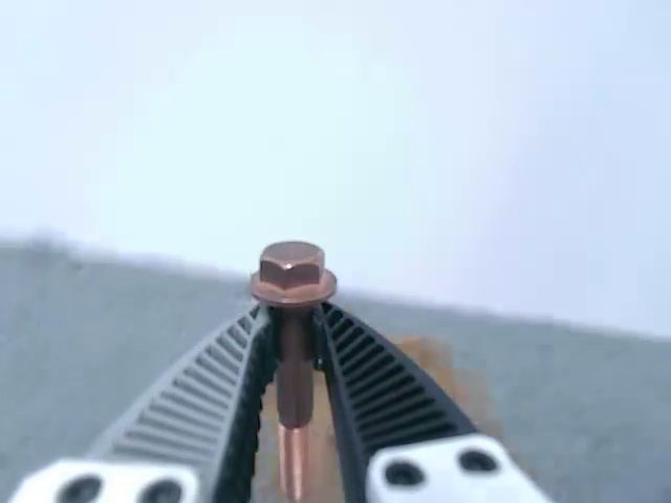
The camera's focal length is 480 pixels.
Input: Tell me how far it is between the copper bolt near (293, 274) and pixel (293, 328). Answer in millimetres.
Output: 15 mm
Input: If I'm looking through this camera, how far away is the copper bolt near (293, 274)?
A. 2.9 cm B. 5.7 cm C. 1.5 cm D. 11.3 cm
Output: D. 11.3 cm
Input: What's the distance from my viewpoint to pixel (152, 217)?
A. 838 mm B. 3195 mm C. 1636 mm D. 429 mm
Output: D. 429 mm
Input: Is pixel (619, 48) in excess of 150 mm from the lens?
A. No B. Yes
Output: B. Yes
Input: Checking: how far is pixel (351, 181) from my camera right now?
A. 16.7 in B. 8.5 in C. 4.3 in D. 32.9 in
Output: A. 16.7 in
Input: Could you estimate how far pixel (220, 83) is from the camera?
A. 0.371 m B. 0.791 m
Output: A. 0.371 m
